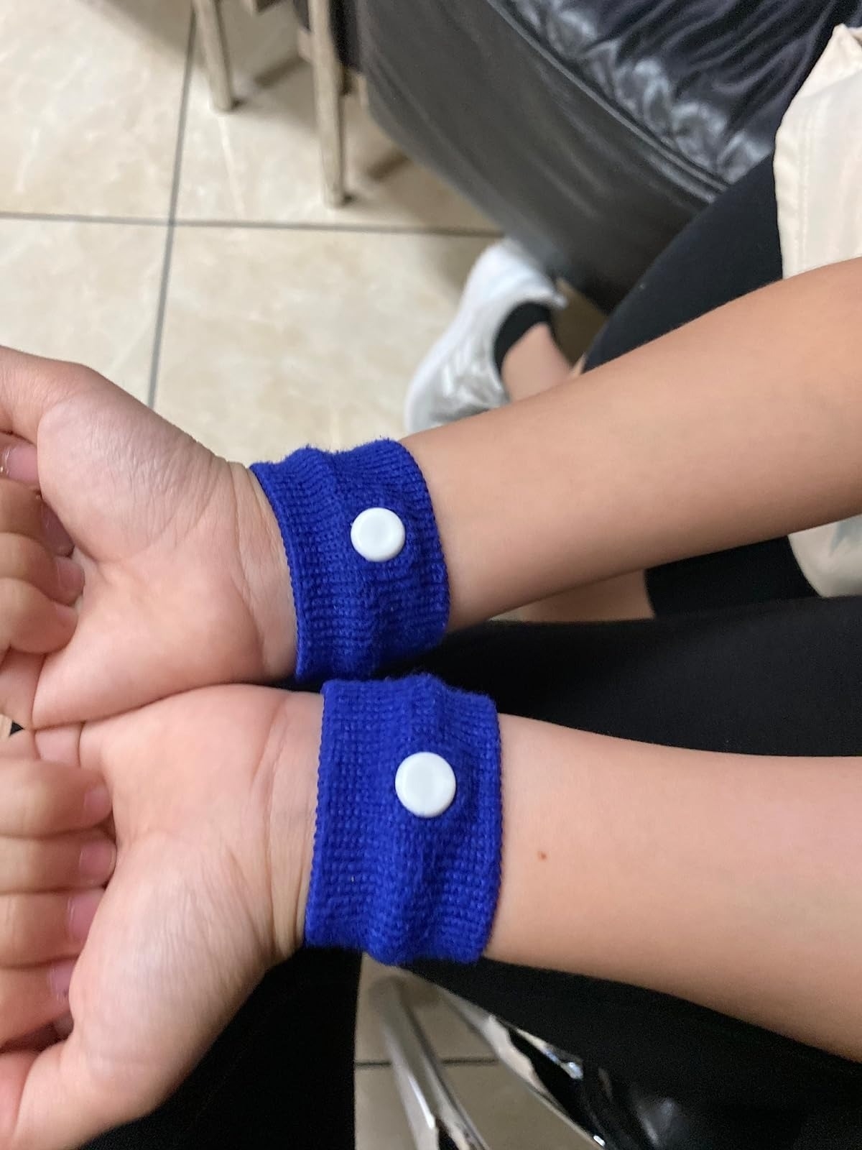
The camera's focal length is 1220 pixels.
[request] depth check: pixel (816, 229) vs the white sneaker, which is farther
[reply] The more distant is the white sneaker.
[request] How far away does pixel (259, 934) sit from the point where this was shot?
[reply] It's roughly 48.4 centimetres from the lens.
[request] Work out how far pixel (750, 560) is from the camera's viewpoint.
[reply] The camera is 60.4 centimetres from pixel (750, 560).
